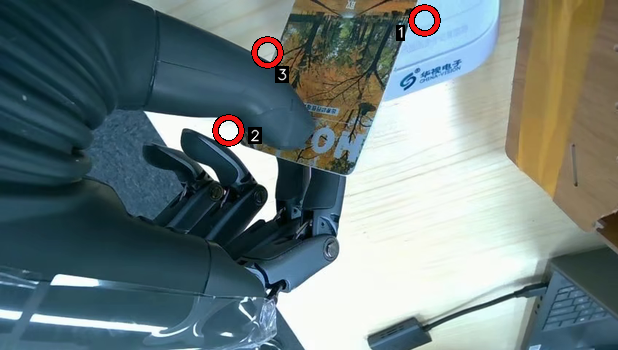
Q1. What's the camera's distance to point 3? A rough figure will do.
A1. about 21 centimetres

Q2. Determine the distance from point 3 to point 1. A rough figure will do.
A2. about 10 centimetres

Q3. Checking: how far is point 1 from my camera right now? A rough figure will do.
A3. about 17 centimetres

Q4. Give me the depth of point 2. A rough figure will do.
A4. about 24 centimetres

